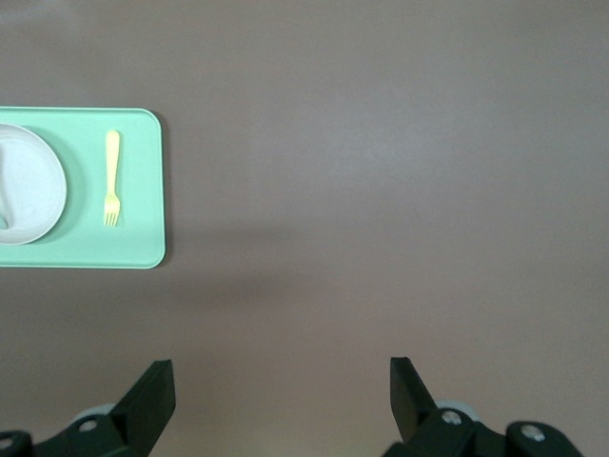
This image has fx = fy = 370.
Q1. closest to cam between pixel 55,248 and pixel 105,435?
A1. pixel 105,435

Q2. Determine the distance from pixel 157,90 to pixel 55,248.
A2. approx. 0.321 m

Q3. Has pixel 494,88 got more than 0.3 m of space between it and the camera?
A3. yes

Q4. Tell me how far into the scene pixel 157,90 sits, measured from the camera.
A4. approx. 0.594 m

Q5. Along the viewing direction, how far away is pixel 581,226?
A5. approx. 0.618 m

